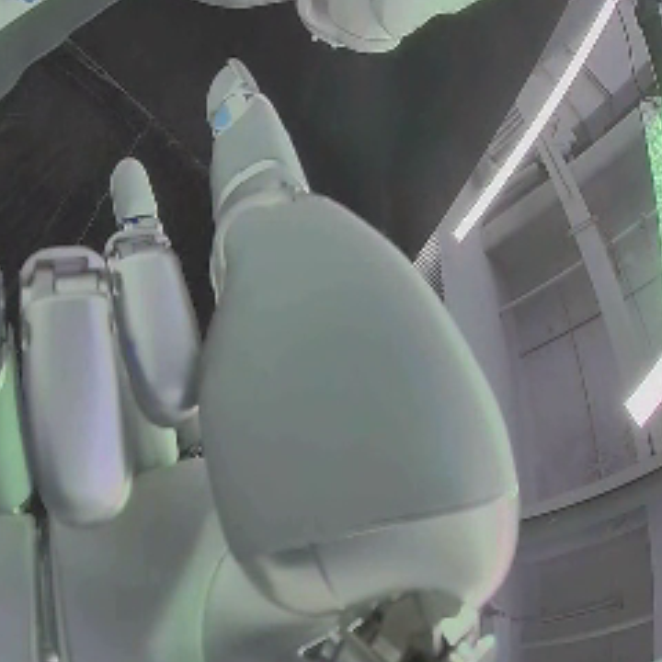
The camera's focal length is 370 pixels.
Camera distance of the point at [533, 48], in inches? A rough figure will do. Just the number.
43

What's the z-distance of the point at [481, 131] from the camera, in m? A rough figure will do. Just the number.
1.21

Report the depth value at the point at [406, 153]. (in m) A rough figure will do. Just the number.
1.19

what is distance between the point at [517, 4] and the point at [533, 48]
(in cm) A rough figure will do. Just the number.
15

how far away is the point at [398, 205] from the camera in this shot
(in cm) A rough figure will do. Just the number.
129

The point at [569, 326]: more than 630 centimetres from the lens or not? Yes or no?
no

